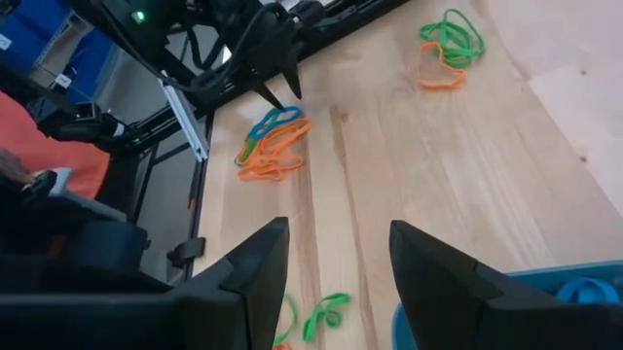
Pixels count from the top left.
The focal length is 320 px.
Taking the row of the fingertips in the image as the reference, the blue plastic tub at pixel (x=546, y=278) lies below it.
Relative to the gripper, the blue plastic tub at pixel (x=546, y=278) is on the right.
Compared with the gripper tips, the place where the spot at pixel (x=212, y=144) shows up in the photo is higher.
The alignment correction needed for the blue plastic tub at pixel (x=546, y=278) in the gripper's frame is 12.0 cm to the right and 5.9 cm down.
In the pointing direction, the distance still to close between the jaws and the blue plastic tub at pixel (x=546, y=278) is 4.8 cm.
